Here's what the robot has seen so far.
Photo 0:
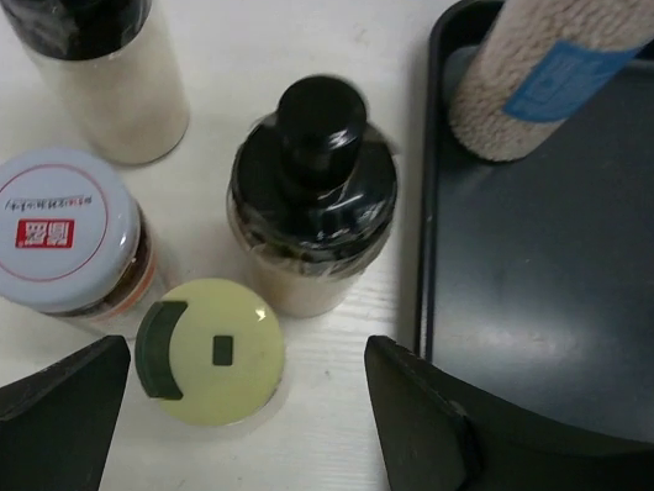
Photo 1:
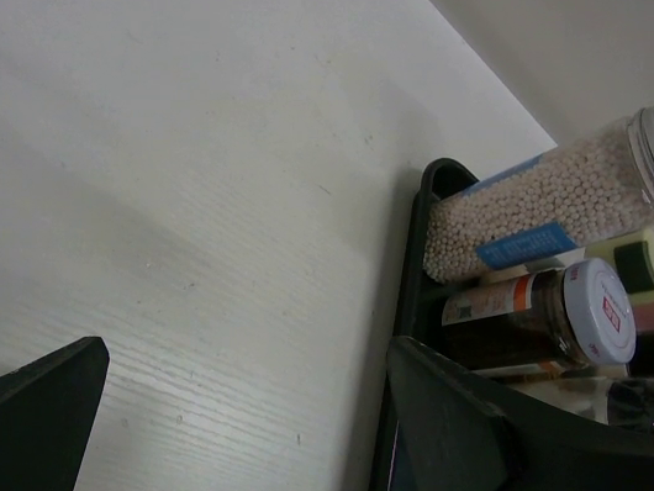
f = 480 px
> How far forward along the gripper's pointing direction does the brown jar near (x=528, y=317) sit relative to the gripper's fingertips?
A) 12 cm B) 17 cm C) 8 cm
C) 8 cm
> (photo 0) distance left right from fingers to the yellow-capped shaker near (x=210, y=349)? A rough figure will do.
Left: 1 cm
